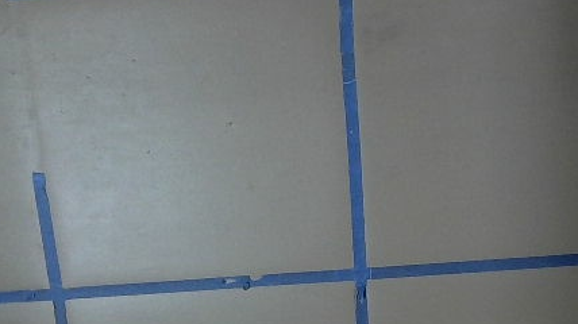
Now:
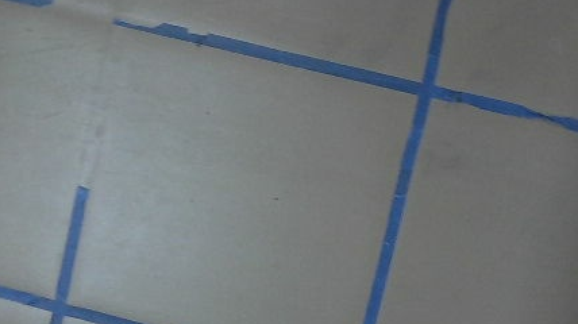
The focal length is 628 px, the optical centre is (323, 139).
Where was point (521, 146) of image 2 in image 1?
out of view
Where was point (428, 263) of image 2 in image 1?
[398, 138]
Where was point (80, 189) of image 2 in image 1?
[35, 176]
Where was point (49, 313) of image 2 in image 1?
[50, 303]
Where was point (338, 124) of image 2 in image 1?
[266, 30]
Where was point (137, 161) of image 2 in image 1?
[81, 130]
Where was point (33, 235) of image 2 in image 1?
[6, 234]
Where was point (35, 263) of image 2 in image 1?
[20, 260]
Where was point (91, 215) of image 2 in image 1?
[55, 196]
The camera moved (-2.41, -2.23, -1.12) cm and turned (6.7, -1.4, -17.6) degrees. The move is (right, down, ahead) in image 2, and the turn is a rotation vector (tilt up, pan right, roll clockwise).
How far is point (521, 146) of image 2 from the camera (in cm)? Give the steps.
Same point in image 1: out of view, so can't triangulate
Depth by eye ≈ 48.0 cm
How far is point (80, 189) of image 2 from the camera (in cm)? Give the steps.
Same point in image 1: (35, 176)
Lens distortion: small
Without the rotation = (35, 176) rotated by (-6.7, 1.4, 17.6) degrees = (43, 162)
Parallax in x = 43 - 80 = -37 px
Pixels from centre = 43 - 323 = -280 px
Depth = (focal length × move right - pixels from centre × move ahead) / parallax = (628 × (-2.41) - (-280) × (-1.12)) / (-37) = (-1513.48 - 313.6) / (-37) = -1827.08 / (-37) = 49.4 cm
